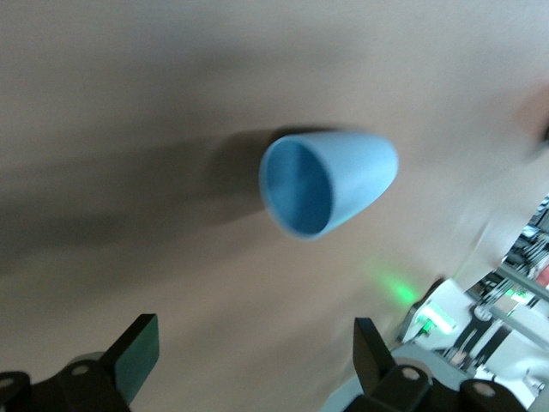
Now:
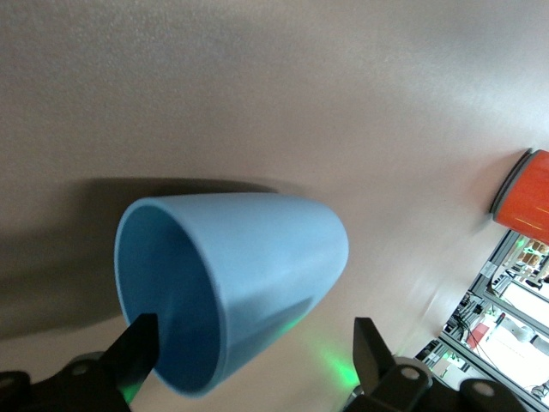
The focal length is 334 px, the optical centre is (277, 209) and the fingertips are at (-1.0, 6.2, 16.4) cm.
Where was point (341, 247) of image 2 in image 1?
[392, 165]
